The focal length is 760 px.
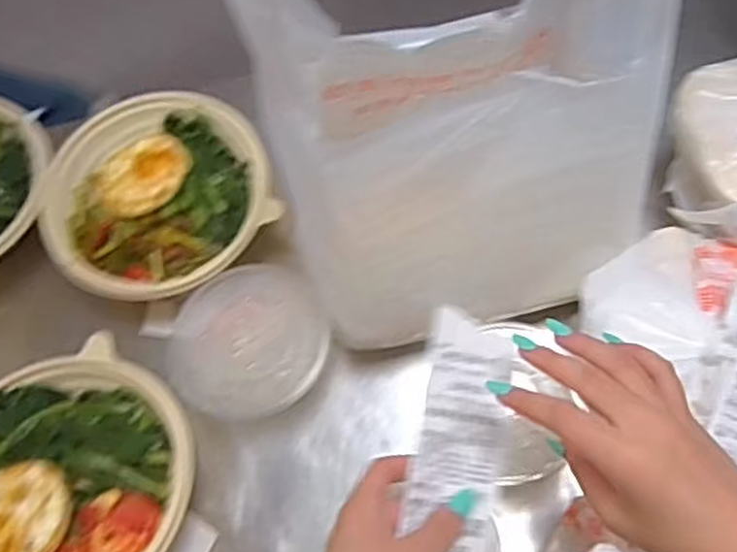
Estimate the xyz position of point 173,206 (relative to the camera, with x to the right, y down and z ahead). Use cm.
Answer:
(-15.2, -5.7, 62.2)

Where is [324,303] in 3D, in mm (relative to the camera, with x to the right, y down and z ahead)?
(-30, 19, 558)

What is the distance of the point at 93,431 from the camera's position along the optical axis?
1.840ft

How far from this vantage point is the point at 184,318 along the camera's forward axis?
589 millimetres

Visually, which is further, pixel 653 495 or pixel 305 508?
pixel 305 508

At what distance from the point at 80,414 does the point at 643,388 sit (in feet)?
1.30

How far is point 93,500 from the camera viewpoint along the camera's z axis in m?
0.55

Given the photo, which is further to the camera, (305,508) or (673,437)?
(305,508)

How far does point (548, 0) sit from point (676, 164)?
0.20 metres

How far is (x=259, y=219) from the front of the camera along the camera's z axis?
61.5cm

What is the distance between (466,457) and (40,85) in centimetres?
113.0

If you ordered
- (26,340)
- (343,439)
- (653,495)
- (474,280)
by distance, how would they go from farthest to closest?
1. (26,340)
2. (343,439)
3. (474,280)
4. (653,495)

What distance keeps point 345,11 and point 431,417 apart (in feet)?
4.68

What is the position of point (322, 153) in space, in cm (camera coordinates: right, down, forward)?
(-2.4, -6.7, 41.6)

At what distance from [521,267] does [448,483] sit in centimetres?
16.4

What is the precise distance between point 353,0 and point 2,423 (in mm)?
1355

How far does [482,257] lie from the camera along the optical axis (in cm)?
52.7

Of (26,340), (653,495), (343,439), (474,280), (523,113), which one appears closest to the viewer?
(653,495)

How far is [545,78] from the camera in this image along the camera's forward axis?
42.1 cm

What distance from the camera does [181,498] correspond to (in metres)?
0.55

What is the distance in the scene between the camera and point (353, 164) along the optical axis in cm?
42.9

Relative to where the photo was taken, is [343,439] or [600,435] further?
[343,439]

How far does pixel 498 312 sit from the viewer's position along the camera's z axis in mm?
566
